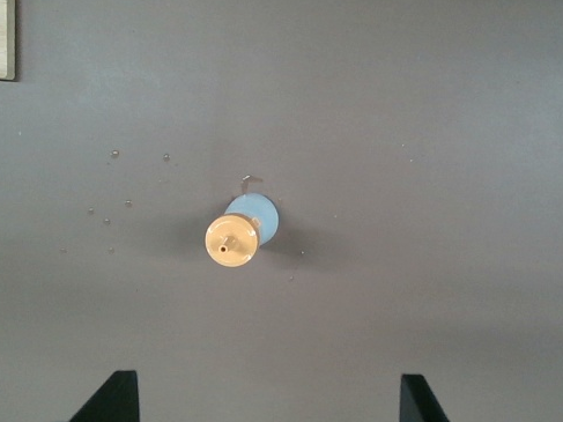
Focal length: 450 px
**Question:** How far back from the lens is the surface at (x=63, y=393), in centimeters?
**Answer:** 66.2 cm.

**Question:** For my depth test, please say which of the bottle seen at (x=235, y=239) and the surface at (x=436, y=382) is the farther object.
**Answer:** The surface at (x=436, y=382).

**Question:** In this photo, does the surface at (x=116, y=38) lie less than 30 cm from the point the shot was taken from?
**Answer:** No.

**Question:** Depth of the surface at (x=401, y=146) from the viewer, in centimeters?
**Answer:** 58.3 cm.

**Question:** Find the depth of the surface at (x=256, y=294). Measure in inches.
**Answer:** 24.5 in.

